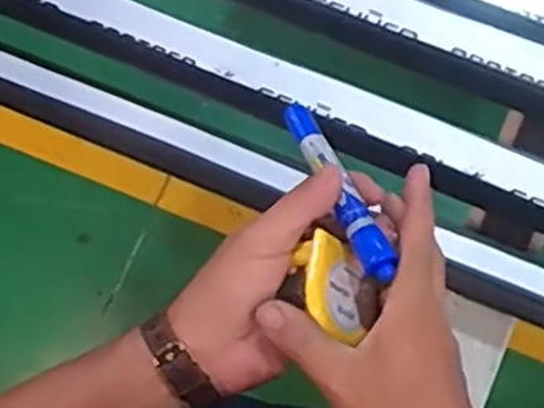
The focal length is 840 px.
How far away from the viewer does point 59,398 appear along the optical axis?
0.490 meters

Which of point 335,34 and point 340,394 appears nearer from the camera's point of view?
point 340,394

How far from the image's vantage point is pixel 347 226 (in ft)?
1.595

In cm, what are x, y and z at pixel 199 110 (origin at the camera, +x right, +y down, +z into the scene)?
(-7.6, -10.0, 91.4)

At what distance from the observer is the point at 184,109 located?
3.058ft

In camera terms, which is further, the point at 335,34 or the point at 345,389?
the point at 335,34

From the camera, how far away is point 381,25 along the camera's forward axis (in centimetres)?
83.2

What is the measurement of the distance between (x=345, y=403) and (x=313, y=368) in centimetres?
2.6

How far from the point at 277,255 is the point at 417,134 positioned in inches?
14.47

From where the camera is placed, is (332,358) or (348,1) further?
(348,1)

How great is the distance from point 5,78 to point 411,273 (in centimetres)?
63.1

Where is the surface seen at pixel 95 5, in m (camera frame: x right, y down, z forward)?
(-0.177, -0.203, 0.887)

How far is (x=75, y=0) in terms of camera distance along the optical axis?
0.891 meters

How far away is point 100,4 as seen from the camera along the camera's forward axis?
884 mm

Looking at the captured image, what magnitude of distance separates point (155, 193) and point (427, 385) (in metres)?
1.460

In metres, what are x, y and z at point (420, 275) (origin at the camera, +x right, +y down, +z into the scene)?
(0.083, 0.040, 0.465)

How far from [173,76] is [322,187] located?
1.474ft

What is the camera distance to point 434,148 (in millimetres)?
797

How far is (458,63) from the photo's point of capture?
2.689ft

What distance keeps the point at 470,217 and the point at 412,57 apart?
0.177 metres

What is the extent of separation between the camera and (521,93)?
2.644 feet
